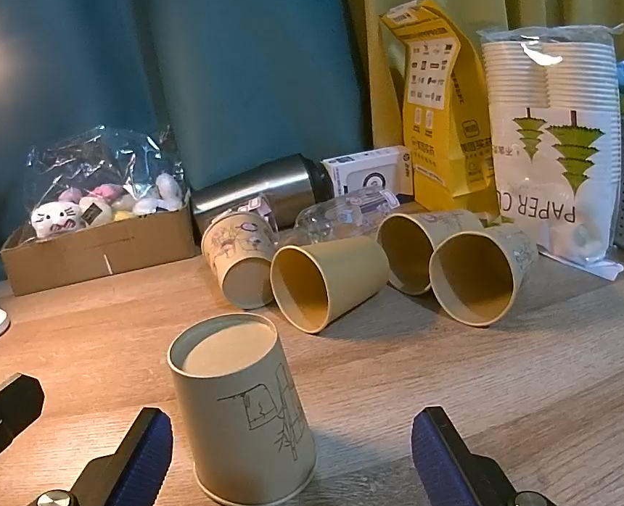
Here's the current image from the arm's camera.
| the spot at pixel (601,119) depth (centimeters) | 33 |
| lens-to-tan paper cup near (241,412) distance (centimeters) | 19 |
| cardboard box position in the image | (99,249) |
